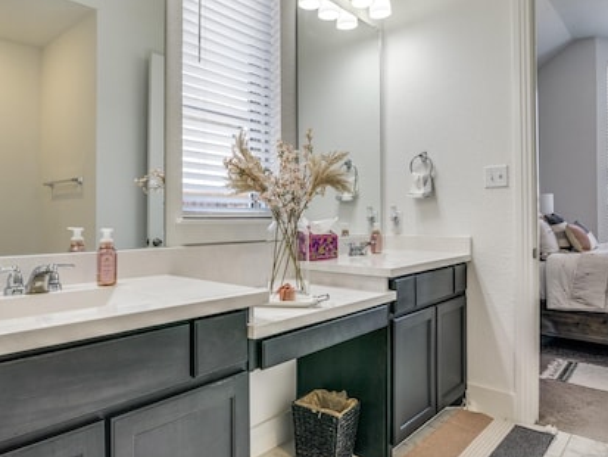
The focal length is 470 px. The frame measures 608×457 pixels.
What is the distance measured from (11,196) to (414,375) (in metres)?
1.66

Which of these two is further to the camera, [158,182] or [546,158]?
[546,158]

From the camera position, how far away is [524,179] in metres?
2.34

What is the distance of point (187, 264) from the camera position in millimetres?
1715

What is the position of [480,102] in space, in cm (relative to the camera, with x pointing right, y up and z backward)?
(91, 65, -246)

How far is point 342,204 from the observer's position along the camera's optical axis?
2557 millimetres

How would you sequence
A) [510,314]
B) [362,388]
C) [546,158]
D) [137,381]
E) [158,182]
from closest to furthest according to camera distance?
1. [137,381]
2. [158,182]
3. [362,388]
4. [510,314]
5. [546,158]

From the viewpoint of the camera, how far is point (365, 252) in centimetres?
247

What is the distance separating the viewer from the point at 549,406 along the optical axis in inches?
101

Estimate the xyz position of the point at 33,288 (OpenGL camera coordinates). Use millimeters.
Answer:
(-719, -158, -1221)

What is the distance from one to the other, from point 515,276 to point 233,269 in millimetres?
1416

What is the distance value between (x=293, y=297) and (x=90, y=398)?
789 millimetres

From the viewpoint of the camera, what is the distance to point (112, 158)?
1532 millimetres

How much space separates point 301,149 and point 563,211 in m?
4.73

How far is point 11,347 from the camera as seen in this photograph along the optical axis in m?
0.79

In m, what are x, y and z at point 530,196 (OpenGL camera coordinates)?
(1.10, 0.16, -2.36)

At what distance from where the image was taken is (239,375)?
1.22m

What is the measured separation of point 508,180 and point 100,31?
6.32ft

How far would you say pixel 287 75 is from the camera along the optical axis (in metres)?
2.14

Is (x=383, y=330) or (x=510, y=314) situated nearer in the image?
(x=383, y=330)

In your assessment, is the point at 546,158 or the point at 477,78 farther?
the point at 546,158

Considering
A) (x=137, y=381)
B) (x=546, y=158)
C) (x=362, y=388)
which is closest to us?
(x=137, y=381)

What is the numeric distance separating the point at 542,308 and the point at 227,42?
308 centimetres
